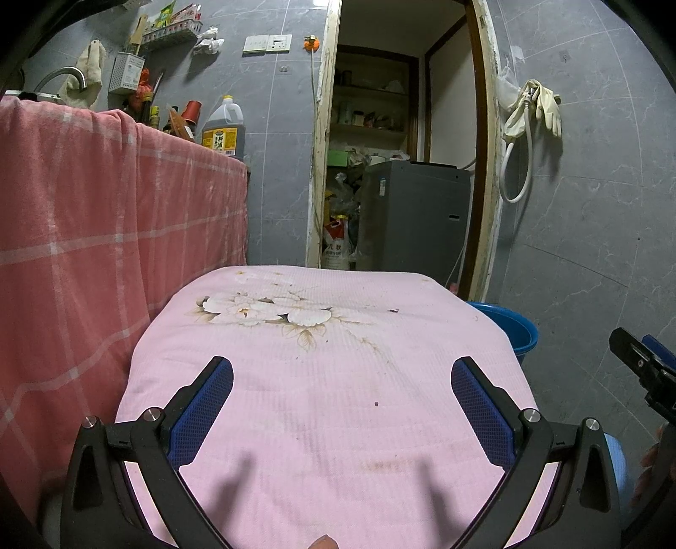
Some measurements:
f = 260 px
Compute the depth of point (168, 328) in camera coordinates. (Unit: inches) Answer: 10 inches.
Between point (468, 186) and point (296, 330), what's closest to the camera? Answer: Point (296, 330).
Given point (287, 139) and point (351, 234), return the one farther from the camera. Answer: Point (351, 234).
